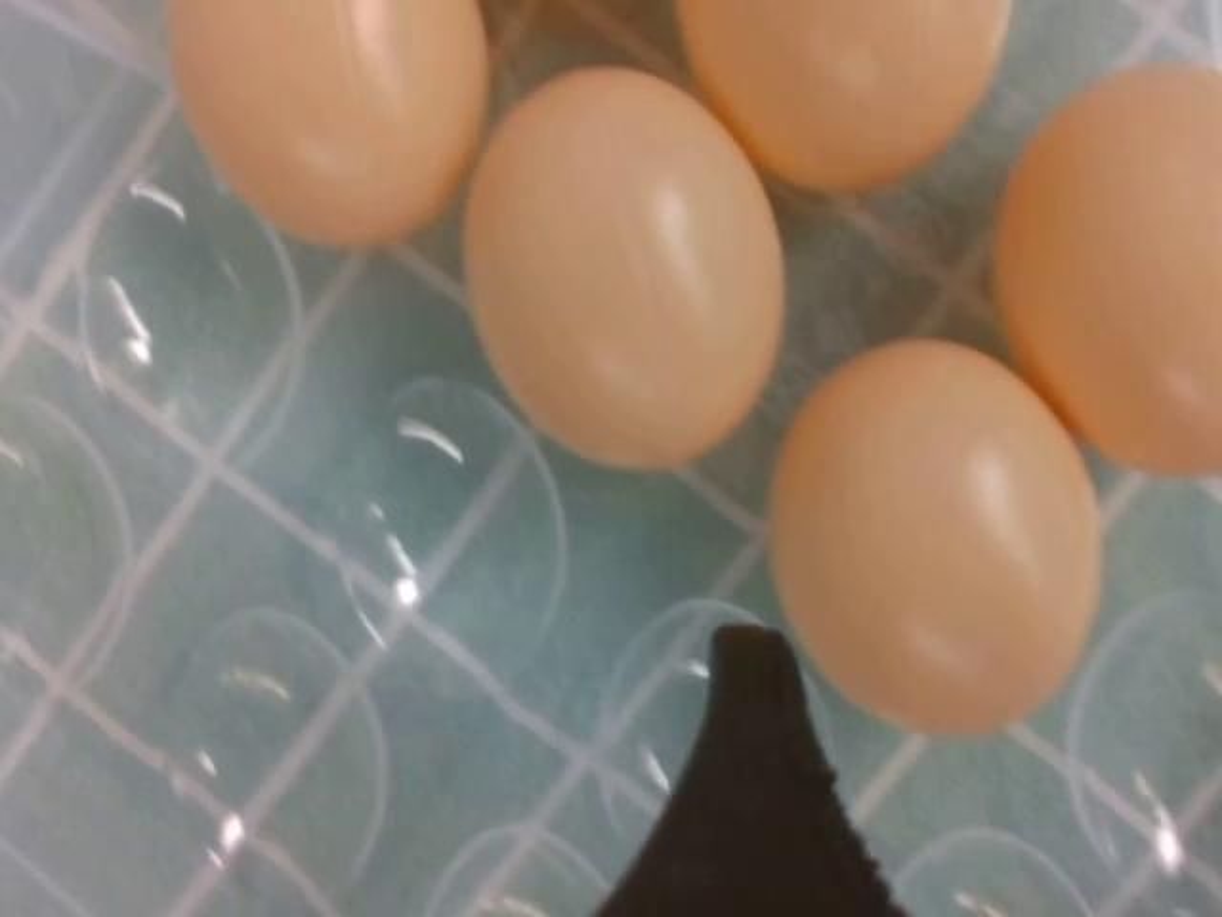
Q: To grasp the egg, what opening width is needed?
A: ~44 millimetres
